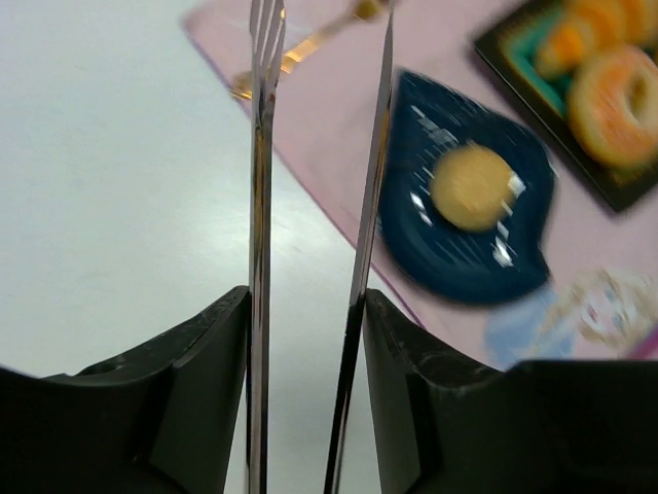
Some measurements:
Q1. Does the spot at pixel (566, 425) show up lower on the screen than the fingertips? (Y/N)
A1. Y

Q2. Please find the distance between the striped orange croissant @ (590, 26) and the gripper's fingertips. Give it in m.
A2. 0.358m

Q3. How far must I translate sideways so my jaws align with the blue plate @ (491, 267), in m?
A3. 0.144m to the right

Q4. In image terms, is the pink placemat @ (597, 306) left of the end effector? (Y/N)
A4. N

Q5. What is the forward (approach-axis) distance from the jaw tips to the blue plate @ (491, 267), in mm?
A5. 117mm

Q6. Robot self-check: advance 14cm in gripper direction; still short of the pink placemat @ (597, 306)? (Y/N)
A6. N

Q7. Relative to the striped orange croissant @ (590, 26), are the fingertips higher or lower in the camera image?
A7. lower

